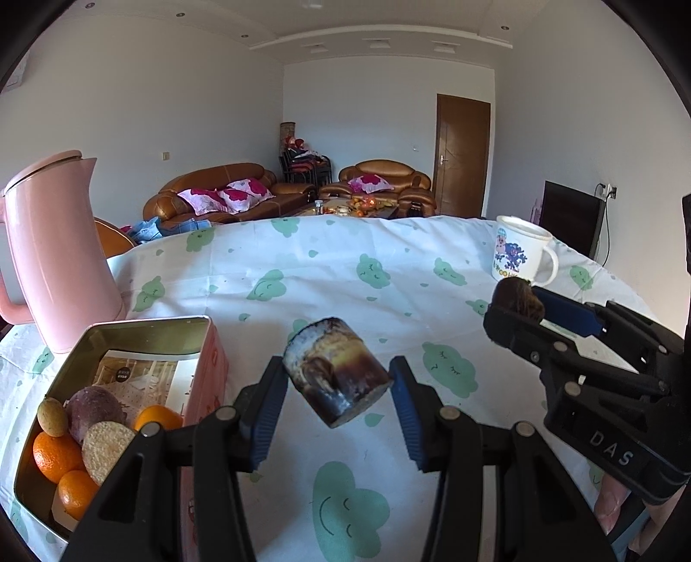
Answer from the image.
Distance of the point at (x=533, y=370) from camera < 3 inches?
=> Nope
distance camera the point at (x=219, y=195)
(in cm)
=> I'd say 226.2 centimeters.
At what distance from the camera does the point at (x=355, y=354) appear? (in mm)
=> Depth: 101 millimeters.
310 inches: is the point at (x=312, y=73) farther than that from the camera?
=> Nope
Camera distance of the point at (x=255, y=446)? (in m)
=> Around 0.069 meters.
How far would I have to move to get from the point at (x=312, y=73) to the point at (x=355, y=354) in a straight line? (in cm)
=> About 500.6 centimeters apart.
